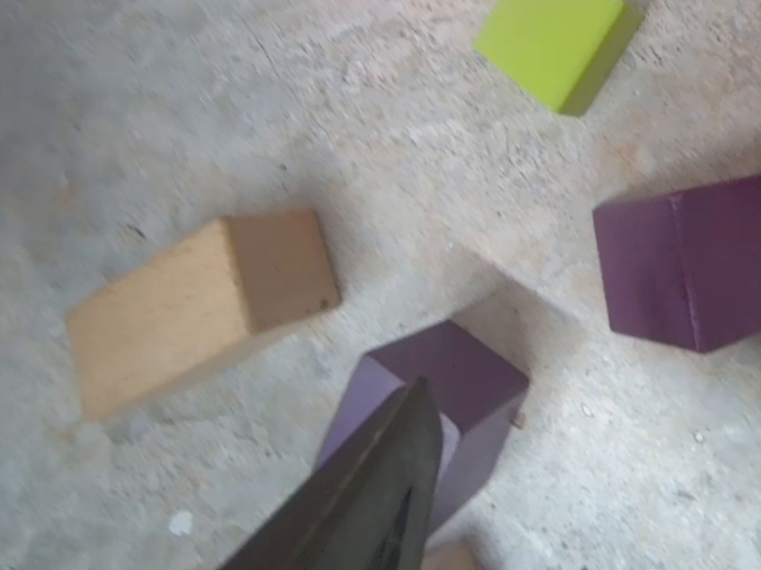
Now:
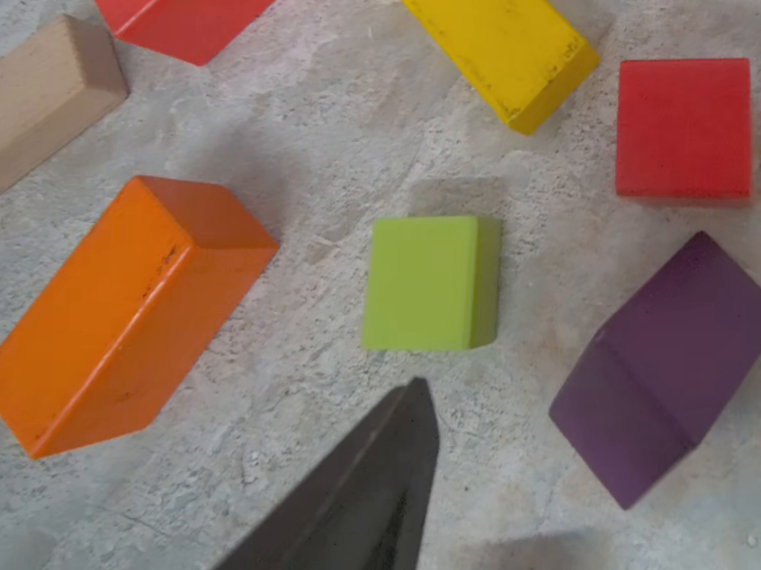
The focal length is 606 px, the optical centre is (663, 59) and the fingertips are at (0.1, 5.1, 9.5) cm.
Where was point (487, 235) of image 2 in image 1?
[624, 22]
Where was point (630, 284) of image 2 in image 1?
[726, 161]
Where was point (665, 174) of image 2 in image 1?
out of view
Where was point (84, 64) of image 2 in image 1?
out of view
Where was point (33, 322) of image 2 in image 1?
out of view
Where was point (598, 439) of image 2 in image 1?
[621, 264]
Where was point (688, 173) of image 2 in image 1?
out of view
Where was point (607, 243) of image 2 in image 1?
[727, 108]
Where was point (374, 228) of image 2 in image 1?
out of view
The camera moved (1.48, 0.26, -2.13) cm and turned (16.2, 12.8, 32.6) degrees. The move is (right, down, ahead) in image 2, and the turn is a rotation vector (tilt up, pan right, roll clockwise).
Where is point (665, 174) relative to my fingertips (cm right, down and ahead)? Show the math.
Same point in image 1: out of view, so can't triangulate
Depth ≈ 13.4 cm
Right of the camera = (x - centre x) * depth / focal length = (665 - 663) * 13.4 / 606 = 0.0 cm
Down from the camera = (y - centre y) * depth / focal length = (174 - 59) * 13.4 / 606 = 2.5 cm
Offset = (right, down, depth) - fingertips = (0.0, 2.5, 13.4) - (0.1, 5.1, 9.5) = (-0.1, -2.6, 3.9) cm
Between the fingers? no
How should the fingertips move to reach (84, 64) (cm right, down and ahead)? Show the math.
Same point in image 1: out of view, so can't triangulate
Depth ≈ 19.1 cm
Right of the camera = (x - centre x) * depth / focal length = (84 - 663) * 19.1 / 606 = -18.2 cm
Down from the camera = (y - centre y) * depth / focal length = (64 - 59) * 19.1 / 606 = 0.2 cm
Offset = (right, down, depth) - fingertips = (-18.2, 0.2, 19.1) - (0.1, 5.1, 9.5) = (-18.3, -4.9, 9.6) cm
Between the fingers? no
